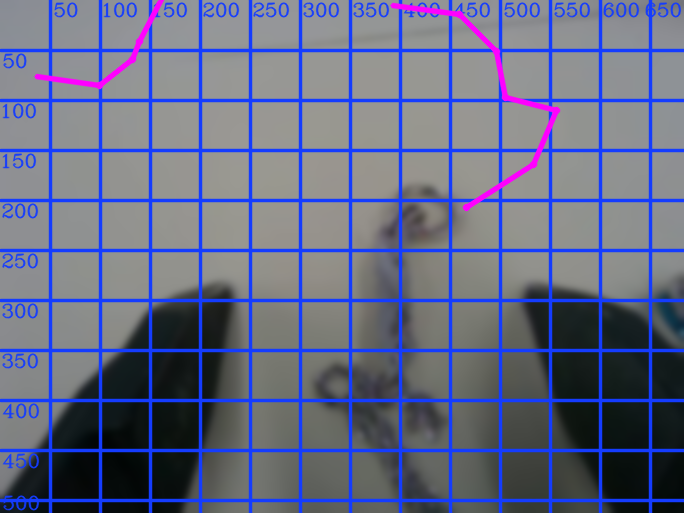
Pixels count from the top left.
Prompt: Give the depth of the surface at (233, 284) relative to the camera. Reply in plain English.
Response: 4.2 inches, roughly.

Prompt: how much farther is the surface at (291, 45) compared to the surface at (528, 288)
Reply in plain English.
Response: 2.6 inches more distance.

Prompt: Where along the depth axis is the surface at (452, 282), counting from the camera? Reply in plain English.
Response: 4.2 inches or so.

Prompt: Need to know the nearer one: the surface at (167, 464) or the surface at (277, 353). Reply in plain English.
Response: The surface at (167, 464) is nearer.

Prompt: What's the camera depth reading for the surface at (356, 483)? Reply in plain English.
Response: It's roughly 3.3 inches from the lens.

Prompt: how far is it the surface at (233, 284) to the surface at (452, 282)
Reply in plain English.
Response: It's about 2.2 inches.

